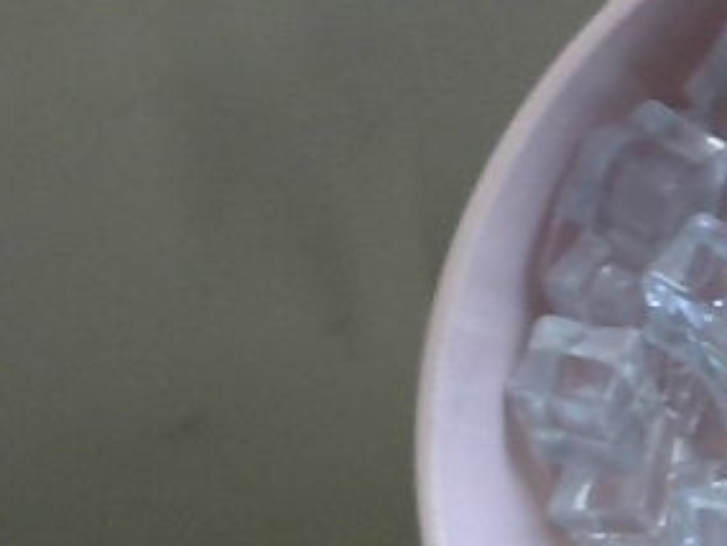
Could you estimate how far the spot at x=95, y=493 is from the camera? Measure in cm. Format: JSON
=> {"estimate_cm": 32.5}
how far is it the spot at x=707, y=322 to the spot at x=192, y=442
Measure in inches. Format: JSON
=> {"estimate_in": 5.9}
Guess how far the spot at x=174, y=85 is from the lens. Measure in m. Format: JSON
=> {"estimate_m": 0.308}
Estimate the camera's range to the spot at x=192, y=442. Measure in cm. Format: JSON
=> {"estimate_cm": 31.6}
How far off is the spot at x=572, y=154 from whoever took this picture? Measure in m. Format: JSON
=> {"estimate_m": 0.215}
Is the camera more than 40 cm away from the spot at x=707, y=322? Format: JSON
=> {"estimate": false}
